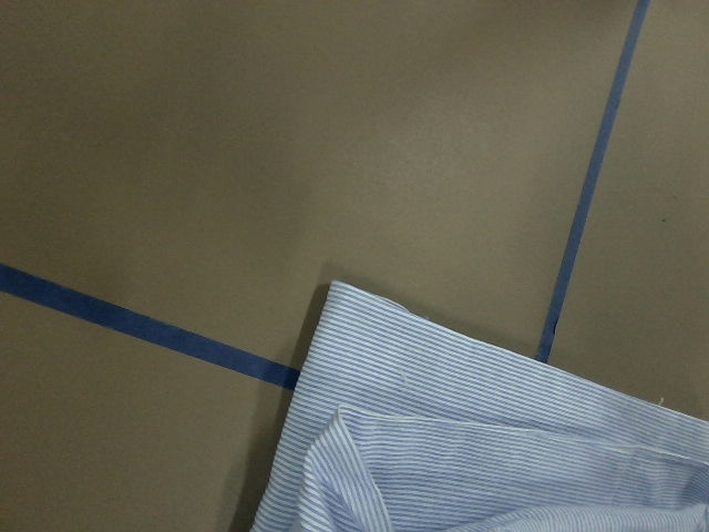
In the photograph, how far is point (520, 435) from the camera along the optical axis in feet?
0.965

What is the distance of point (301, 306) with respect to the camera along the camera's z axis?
0.255 metres

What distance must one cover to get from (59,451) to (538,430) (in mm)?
241

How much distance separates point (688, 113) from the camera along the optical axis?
0.372 m

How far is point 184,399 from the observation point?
0.763 feet

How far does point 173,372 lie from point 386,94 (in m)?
0.177

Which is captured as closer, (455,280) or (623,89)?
(455,280)

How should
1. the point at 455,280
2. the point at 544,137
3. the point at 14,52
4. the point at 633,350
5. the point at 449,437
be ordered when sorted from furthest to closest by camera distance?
the point at 633,350 > the point at 544,137 > the point at 455,280 > the point at 449,437 > the point at 14,52

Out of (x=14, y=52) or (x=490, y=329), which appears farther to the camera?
(x=490, y=329)

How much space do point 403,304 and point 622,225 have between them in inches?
6.76

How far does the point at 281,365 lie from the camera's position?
0.250m

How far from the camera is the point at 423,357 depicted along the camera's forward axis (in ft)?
0.891

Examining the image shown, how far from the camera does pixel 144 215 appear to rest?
0.747 ft

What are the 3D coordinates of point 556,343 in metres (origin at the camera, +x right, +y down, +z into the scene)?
(0.124, 0.046, 0.318)

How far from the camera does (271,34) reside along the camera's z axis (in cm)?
25.2

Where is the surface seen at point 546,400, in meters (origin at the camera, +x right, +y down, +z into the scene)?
(0.114, 0.078, 0.307)

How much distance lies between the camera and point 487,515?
281mm

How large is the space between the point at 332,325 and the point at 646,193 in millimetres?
246

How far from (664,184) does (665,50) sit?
9.7cm

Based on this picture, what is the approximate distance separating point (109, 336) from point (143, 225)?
5.0 cm

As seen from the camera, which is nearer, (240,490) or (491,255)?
(240,490)

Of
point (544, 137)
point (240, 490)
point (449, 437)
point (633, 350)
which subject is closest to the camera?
point (240, 490)

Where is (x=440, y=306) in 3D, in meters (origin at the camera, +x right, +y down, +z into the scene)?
(0.047, 0.021, 0.286)
